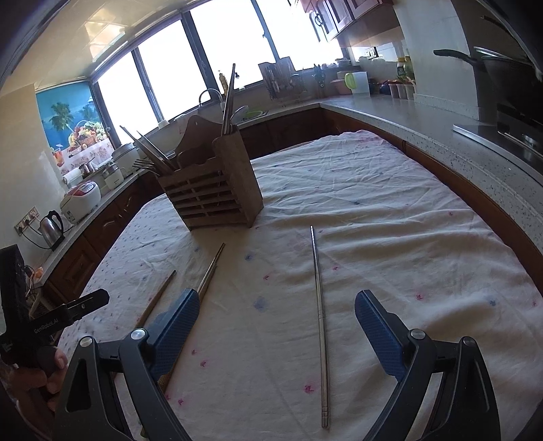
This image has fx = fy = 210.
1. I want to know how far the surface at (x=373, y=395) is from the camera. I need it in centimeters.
9.9cm
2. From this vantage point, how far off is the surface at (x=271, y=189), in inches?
15.2in
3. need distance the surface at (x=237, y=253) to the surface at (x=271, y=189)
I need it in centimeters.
16.2cm
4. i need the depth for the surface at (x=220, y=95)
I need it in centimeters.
138.3cm
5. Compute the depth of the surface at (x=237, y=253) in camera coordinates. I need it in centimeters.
27.1cm
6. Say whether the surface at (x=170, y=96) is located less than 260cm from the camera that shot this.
Yes
